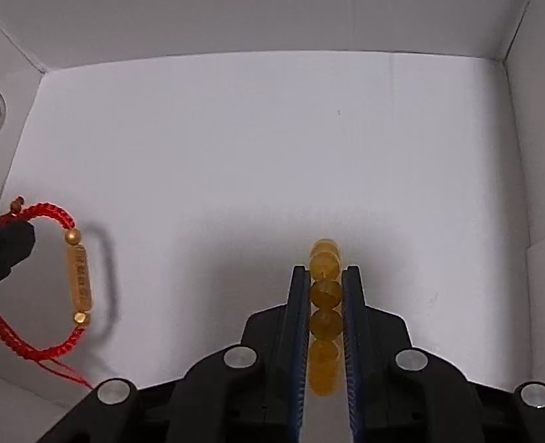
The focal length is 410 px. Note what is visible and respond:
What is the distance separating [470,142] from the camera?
0.189m

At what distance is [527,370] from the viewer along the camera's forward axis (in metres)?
0.153

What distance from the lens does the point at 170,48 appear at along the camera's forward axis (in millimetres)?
232

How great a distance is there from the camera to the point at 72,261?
165mm

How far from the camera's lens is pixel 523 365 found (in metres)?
0.154

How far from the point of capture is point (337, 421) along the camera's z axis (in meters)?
0.167

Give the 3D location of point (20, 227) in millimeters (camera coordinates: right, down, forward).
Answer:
(-113, 5, 156)

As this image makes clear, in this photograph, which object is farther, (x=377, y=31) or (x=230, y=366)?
(x=377, y=31)

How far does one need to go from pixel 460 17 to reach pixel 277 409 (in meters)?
0.199

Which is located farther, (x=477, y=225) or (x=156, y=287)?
(x=156, y=287)

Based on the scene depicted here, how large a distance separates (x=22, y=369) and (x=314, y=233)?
0.651ft

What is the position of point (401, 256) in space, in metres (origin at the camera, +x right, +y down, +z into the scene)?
(0.059, 0.017, 0.181)

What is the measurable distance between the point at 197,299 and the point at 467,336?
0.421ft

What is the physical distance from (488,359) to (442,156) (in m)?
0.103

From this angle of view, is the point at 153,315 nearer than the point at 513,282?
No

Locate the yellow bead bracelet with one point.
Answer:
(325, 312)

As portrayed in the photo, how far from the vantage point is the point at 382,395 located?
0.071 m

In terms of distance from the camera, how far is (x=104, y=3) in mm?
196
